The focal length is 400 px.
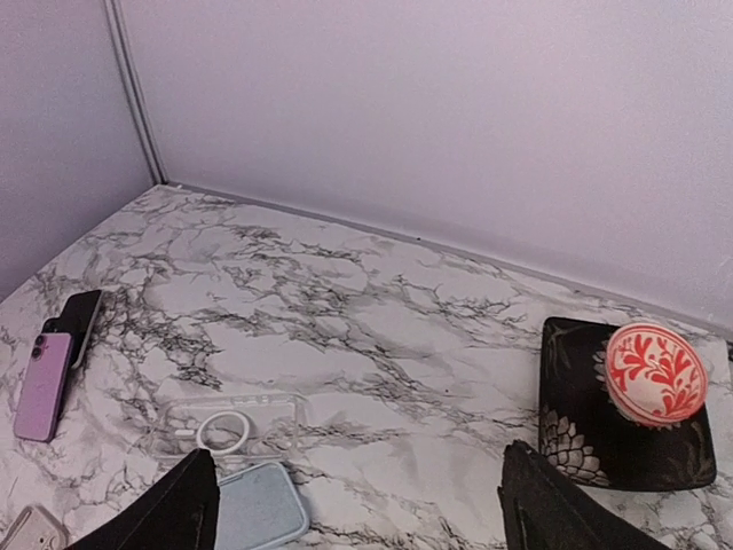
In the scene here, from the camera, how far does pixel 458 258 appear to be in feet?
1.744

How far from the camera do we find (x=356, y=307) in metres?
0.474

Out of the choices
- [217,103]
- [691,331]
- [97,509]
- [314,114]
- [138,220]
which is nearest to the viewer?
[97,509]

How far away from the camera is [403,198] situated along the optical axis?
570 mm

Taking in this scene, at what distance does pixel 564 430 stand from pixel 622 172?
296 mm

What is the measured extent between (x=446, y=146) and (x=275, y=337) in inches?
12.63

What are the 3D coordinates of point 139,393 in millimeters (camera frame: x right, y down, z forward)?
(-249, 138, 390)

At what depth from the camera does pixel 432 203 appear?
551 millimetres

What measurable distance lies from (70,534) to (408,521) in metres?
0.326

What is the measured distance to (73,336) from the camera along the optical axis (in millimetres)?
424

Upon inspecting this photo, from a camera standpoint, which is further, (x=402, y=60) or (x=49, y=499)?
(x=402, y=60)

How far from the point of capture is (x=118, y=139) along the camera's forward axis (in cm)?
75.0

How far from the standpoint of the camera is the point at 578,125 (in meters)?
0.379

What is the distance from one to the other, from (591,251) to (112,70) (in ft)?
3.178

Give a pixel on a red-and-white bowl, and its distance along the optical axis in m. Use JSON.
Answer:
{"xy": [653, 370], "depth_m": 0.319}

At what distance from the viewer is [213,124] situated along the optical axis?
68.0 centimetres

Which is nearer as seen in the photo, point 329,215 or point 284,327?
point 284,327

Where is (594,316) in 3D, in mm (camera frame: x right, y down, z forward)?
(293, 55, 424)

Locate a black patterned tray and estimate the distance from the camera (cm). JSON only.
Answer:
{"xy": [574, 446], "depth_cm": 29.6}
